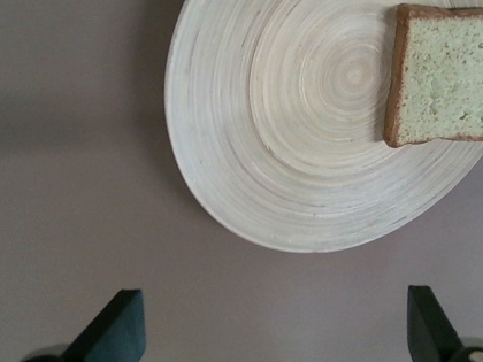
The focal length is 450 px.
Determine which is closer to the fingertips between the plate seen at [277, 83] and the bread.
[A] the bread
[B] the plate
B
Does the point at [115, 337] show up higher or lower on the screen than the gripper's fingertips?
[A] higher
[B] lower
B
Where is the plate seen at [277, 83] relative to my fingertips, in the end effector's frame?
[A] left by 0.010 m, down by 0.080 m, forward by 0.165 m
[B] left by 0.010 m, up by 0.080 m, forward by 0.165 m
B
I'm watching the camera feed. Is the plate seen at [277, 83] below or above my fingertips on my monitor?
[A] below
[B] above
B
